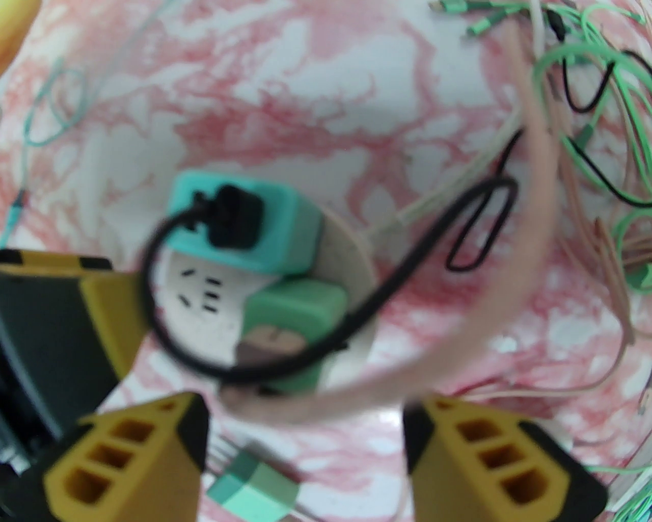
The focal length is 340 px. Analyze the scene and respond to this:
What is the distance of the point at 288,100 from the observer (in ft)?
0.54

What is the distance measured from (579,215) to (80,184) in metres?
0.32

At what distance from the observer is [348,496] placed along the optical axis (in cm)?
16.5

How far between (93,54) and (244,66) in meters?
0.16

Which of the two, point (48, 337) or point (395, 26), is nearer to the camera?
point (48, 337)

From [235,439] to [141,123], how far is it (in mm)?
208

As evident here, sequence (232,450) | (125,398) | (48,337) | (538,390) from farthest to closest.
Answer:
(125,398) > (232,450) > (538,390) > (48,337)

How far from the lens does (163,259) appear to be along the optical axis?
18.7cm

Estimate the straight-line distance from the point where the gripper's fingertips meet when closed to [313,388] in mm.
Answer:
8

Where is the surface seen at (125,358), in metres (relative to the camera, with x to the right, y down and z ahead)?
(-0.058, 0.036, 0.093)

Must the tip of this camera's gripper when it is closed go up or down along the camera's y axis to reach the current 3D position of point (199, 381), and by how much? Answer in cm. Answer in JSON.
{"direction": "down", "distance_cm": 3.1}

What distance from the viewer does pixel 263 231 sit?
0.09 meters

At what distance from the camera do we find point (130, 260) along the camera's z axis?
193mm

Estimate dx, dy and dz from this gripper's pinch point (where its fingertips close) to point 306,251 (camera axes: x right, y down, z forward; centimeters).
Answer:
(-0.2, -4.7, 2.3)

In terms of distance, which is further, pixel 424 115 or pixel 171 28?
pixel 171 28

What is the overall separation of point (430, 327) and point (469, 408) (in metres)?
0.08

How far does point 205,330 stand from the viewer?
5.86 inches

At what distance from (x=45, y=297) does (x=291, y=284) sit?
0.263 feet

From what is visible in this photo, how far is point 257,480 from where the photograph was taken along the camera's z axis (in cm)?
15.6

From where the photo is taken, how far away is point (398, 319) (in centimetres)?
15.6

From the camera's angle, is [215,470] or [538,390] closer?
[538,390]

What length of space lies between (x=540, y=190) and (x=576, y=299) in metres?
0.06

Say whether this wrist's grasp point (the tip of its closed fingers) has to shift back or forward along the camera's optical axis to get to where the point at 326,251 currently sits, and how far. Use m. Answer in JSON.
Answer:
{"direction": "forward", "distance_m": 0.043}

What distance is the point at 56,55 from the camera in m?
0.22

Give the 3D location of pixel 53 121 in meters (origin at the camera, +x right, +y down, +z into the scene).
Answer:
(-0.223, -0.110, 0.217)

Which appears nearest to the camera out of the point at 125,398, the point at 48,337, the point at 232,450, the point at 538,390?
the point at 48,337

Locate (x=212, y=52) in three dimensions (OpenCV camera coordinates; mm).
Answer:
(-56, -117, 175)
